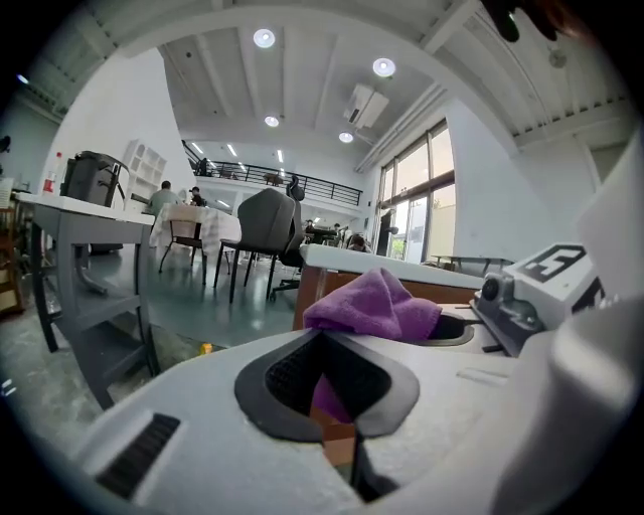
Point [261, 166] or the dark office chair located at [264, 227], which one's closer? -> The dark office chair located at [264, 227] is nearer the lens.
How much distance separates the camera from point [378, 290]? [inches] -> It's 3.8 inches away.
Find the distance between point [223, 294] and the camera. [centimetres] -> About 105.0 centimetres from the camera.
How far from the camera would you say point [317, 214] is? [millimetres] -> I'd say 6288 millimetres.
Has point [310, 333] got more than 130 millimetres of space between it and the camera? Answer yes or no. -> No
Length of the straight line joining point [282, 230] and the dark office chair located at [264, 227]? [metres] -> Around 0.158 metres.
